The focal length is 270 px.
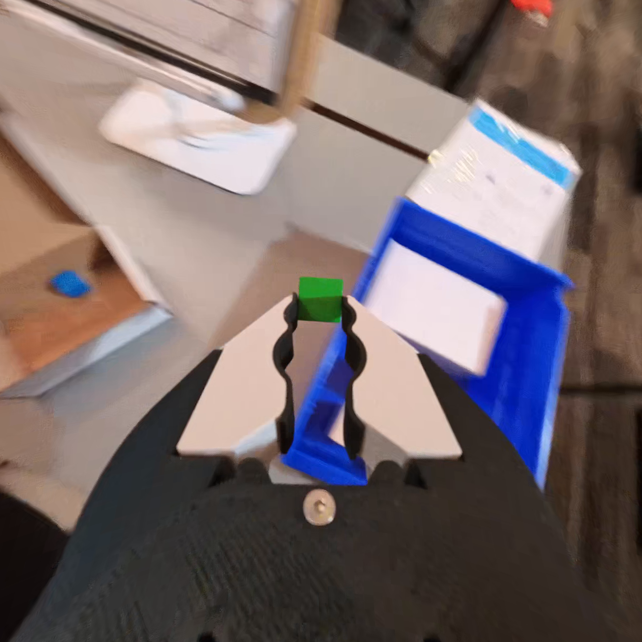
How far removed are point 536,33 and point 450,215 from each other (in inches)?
103.34

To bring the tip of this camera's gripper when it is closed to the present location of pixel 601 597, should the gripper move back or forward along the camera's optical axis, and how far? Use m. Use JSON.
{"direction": "forward", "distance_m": 0.829}

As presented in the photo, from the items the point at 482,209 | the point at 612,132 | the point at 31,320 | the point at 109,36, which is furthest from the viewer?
the point at 612,132

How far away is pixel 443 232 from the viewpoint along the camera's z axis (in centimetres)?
30.6

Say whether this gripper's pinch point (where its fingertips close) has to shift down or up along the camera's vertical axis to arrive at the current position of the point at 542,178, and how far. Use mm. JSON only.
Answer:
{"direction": "up", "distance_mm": 237}

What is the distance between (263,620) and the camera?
38 millimetres

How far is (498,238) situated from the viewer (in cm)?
42.6

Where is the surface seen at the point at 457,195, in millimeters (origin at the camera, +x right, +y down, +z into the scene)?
(220, -202, 435)

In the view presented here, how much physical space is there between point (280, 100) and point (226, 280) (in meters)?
0.197

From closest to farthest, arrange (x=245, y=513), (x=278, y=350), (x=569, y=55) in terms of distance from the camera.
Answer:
(x=245, y=513) → (x=278, y=350) → (x=569, y=55)

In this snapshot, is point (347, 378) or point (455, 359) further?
point (347, 378)

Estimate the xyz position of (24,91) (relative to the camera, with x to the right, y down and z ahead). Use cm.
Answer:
(-40.6, -31.5, 36.9)

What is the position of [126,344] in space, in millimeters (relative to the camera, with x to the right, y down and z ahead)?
(-221, 27, 306)

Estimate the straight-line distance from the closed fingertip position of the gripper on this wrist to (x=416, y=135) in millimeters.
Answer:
459

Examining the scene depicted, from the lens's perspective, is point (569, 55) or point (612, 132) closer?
point (612, 132)

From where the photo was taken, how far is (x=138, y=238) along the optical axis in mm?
341

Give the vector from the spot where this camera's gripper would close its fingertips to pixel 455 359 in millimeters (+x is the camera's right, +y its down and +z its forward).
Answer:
(149, 57, 145)

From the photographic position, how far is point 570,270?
1.359 metres

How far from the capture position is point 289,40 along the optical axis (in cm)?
21.2

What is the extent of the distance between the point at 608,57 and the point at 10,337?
343.1 cm

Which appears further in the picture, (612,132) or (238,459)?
(612,132)

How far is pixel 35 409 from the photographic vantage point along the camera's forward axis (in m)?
0.278

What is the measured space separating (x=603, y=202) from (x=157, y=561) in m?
2.301

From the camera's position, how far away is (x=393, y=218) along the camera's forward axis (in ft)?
0.963

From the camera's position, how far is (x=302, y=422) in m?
0.219

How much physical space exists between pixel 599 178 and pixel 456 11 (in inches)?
56.17

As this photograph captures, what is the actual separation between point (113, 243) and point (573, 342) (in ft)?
5.579
